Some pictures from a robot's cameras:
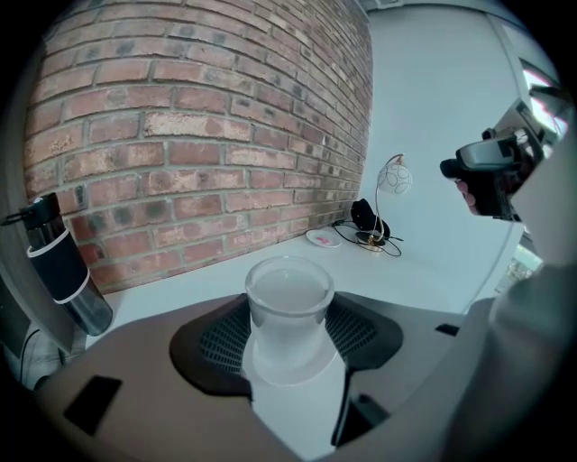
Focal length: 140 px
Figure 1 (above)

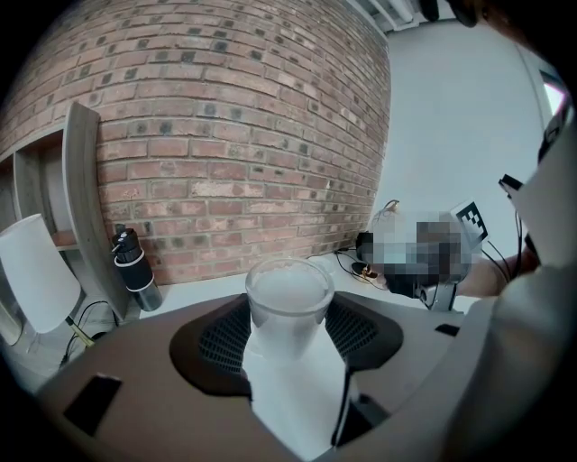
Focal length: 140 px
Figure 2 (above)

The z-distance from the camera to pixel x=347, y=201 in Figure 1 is 81.8 centimeters.
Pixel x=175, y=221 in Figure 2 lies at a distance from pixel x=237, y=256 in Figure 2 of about 25.5 centimeters.
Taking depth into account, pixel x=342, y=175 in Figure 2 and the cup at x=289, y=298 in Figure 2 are 69.5 centimeters apart.
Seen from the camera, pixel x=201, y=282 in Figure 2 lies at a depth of 45.1 centimeters.
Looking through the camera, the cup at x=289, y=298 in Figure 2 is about 7.7 centimeters away.
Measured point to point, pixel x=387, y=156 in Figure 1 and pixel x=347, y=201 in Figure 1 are 41.5 centimeters apart.
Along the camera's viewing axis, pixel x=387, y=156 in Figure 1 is 71.1 centimeters out.
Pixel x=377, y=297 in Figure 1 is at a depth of 30.6 centimeters.
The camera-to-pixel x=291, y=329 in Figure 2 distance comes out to 6.6 centimeters.
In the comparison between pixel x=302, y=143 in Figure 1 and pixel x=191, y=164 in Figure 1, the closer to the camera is pixel x=191, y=164 in Figure 1.
